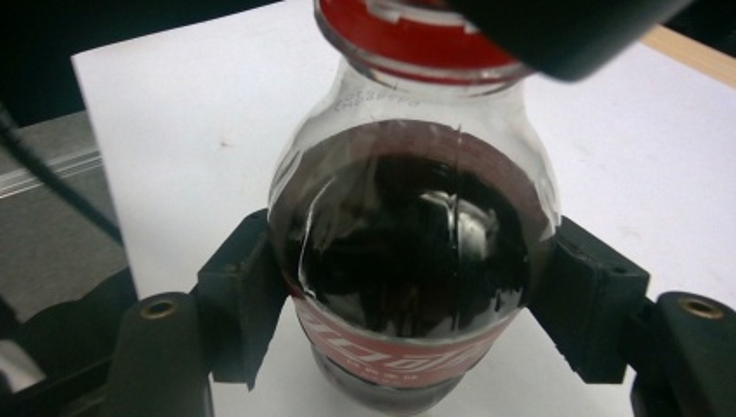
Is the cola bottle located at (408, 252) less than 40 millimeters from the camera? Nope
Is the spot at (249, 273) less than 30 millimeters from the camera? Nope
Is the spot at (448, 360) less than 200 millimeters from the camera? Yep
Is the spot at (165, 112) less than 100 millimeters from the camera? Nope
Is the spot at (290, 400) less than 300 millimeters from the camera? Yep
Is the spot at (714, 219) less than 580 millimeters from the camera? Yep
